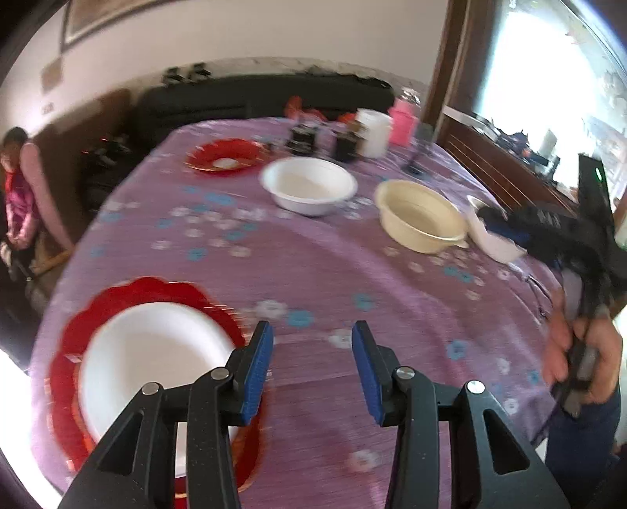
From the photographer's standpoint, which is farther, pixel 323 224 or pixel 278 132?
pixel 278 132

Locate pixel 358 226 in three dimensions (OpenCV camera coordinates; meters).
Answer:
(0.066, -0.054, 0.341)

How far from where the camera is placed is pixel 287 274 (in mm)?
266

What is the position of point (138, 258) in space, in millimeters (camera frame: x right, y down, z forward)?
(-222, -7, 249)

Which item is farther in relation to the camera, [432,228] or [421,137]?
[421,137]

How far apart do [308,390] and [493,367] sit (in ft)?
0.710

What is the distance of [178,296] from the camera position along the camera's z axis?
0.599 ft

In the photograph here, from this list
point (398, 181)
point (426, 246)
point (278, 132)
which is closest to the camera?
point (426, 246)

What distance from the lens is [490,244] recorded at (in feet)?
0.987

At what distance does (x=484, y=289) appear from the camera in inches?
11.30

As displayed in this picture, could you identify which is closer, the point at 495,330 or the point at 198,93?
the point at 495,330

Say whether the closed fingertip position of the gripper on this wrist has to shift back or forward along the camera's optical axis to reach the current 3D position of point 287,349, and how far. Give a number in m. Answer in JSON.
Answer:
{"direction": "forward", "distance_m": 0.077}

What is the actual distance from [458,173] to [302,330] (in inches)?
24.51

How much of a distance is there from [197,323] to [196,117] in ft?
5.079

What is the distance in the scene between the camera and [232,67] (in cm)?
117.3

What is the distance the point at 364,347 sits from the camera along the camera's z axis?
9.7 centimetres

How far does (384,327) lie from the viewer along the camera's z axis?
0.234m

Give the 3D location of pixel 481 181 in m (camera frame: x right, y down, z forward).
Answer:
(0.903, -0.444, 1.004)

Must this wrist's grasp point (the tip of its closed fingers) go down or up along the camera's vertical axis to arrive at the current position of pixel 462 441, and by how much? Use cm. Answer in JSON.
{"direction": "down", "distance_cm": 2.1}

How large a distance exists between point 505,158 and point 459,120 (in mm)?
404

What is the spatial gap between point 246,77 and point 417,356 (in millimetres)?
1696

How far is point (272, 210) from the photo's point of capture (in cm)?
33.1

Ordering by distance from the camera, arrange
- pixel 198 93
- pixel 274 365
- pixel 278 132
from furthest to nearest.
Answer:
1. pixel 198 93
2. pixel 278 132
3. pixel 274 365

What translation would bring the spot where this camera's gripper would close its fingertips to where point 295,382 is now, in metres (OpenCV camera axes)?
(-0.015, 0.066, 0.057)

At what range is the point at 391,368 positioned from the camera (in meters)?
0.081

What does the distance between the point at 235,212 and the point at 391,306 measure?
0.798 feet

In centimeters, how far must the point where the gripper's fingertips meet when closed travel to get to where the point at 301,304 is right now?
11.2
